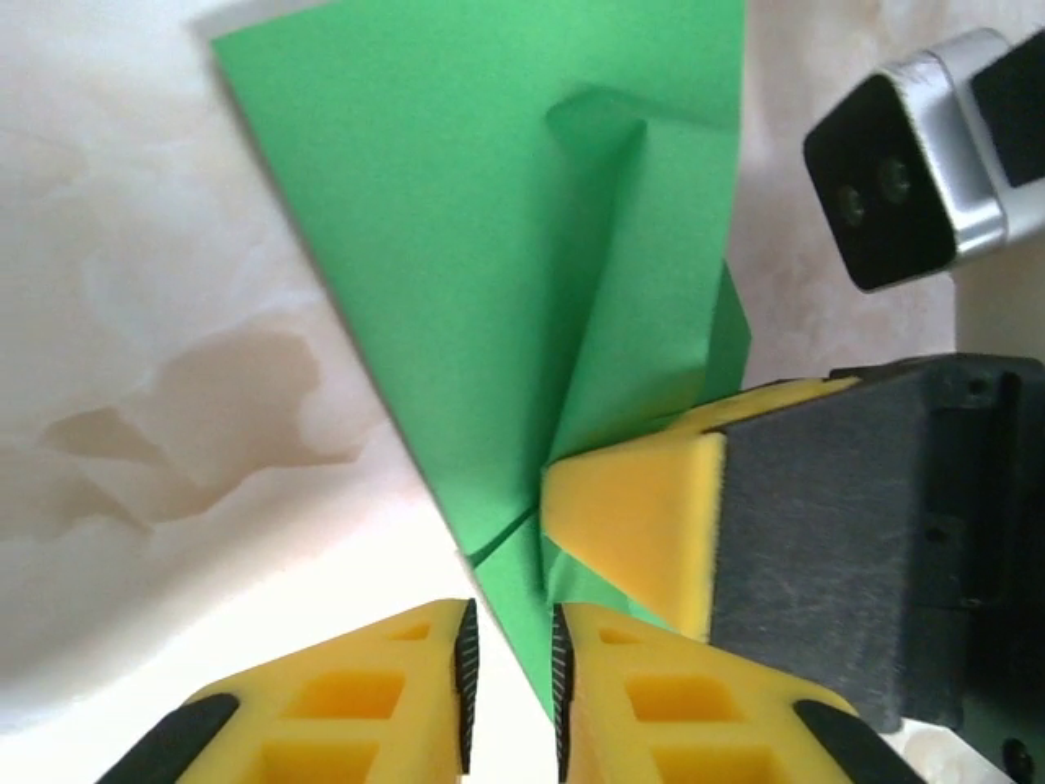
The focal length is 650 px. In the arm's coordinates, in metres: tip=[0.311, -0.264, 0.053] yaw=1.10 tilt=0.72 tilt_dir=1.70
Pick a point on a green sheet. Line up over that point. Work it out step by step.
Green sheet: pixel (506, 172)
Spot straight below the gripper: (400, 560)
Offset right in the picture ~ 0.023 m
Offset up in the picture ~ 0.077 m
Picture right, in the arm's axes = (cos(yaw), sin(yaw)) = (cos(1.10), sin(1.10)) = (0.454, 0.891)
Picture up, in the arm's axes = (-sin(yaw), cos(yaw)) = (-0.891, 0.454)
Move = offset right * picture right + offset up * picture up = 0.023 * (0.454, 0.891) + 0.077 * (-0.891, 0.454) = (-0.058, 0.055) m
Target = tip + move = (0.311, -0.264) + (-0.058, 0.055) = (0.253, -0.209) m
Length of the move = sqrt((-0.058)**2 + 0.055**2) = 0.080 m
Lined up already (within 0.02 m)? 0.080 >= 0.02, so no
